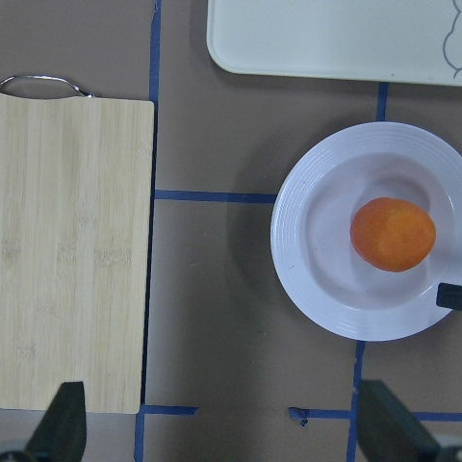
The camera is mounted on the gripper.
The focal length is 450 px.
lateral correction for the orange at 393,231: Right
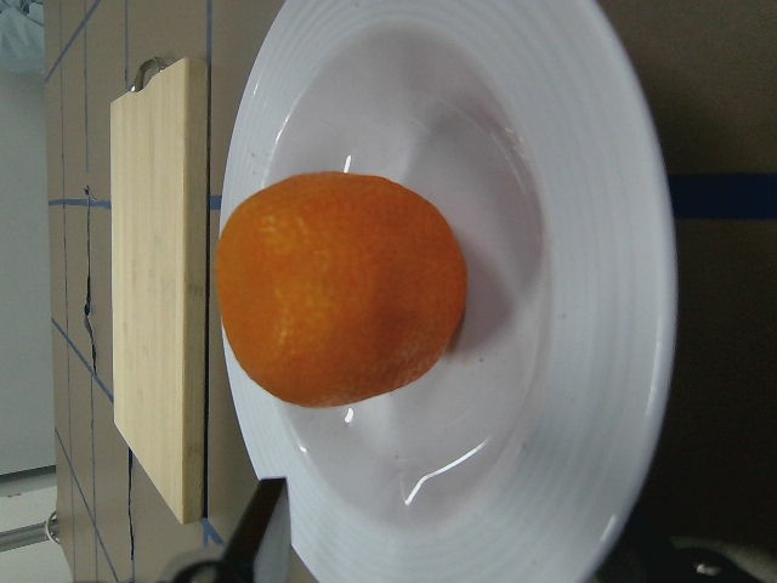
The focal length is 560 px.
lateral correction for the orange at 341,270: Left
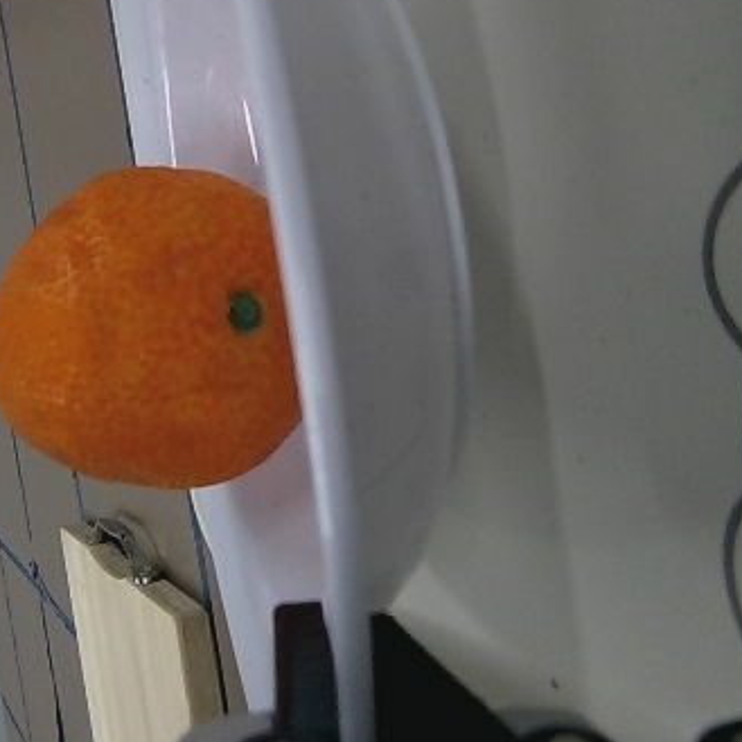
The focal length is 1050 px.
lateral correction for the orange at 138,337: Left
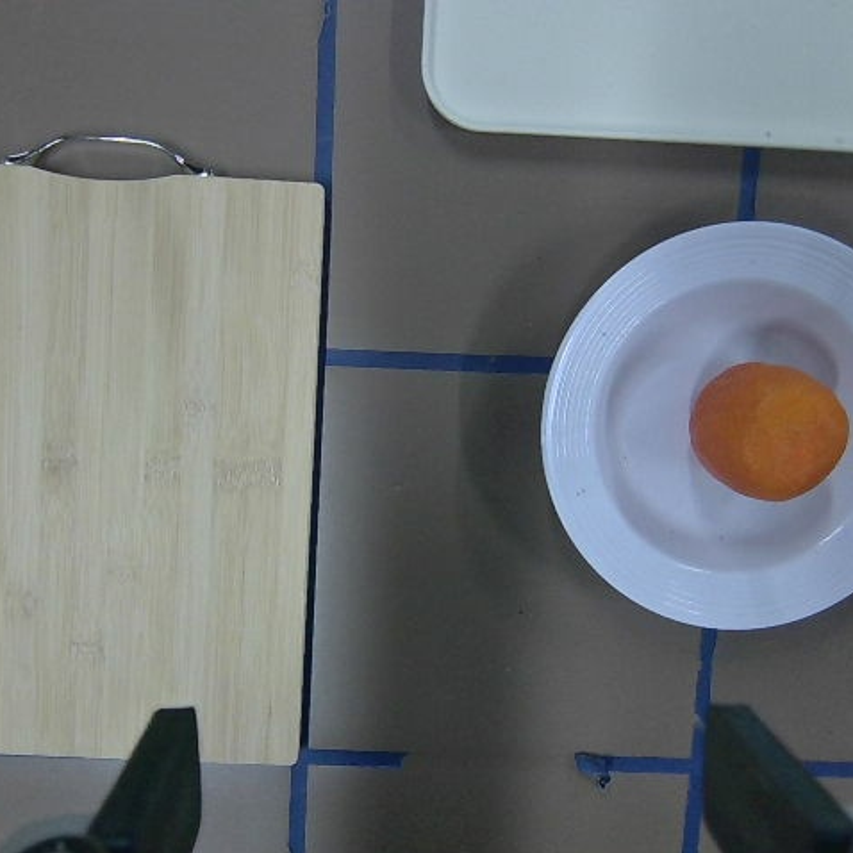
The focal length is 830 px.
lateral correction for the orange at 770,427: Right
